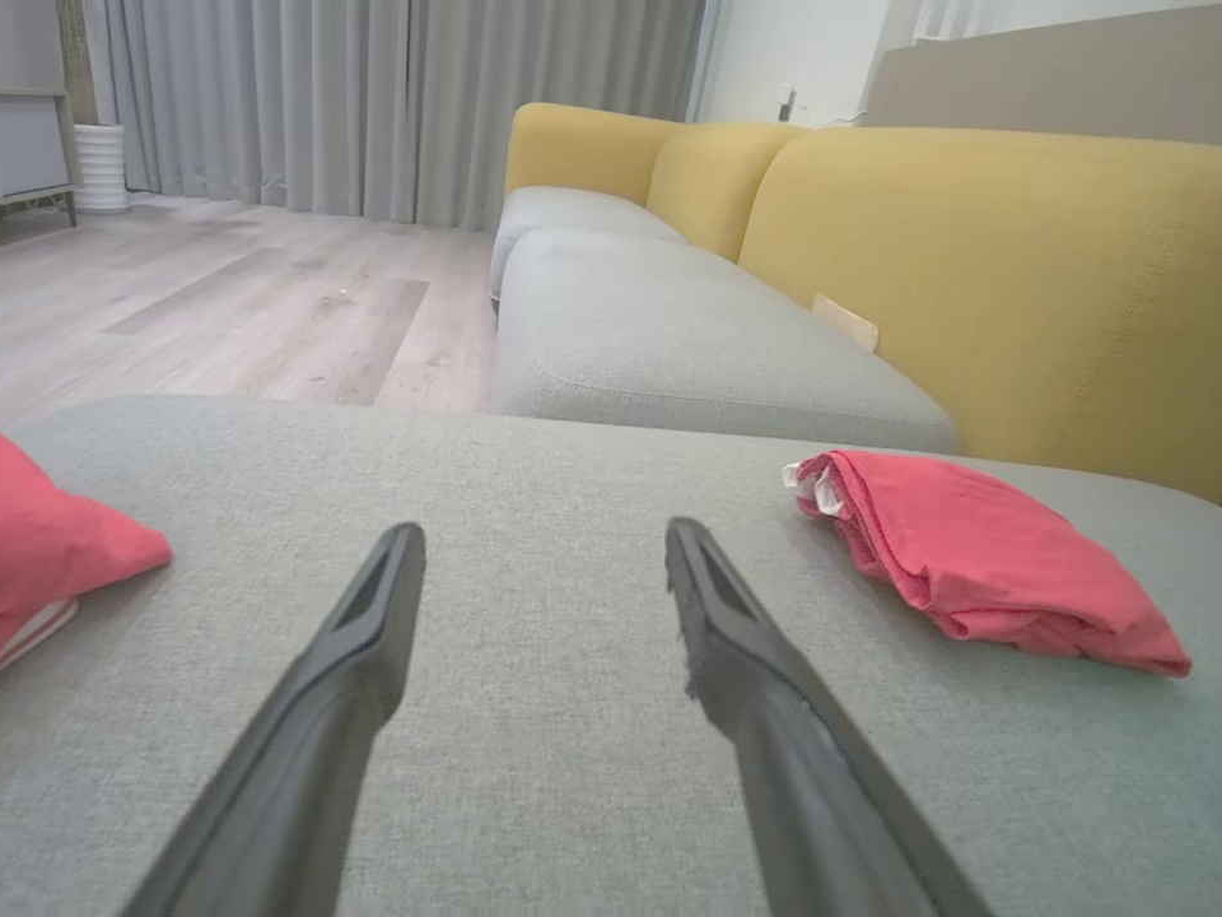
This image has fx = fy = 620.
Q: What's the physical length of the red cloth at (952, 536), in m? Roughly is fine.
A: 0.20 m
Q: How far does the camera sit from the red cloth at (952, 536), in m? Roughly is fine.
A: 0.30 m
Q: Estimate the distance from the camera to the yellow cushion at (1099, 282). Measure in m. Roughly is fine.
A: 0.64 m
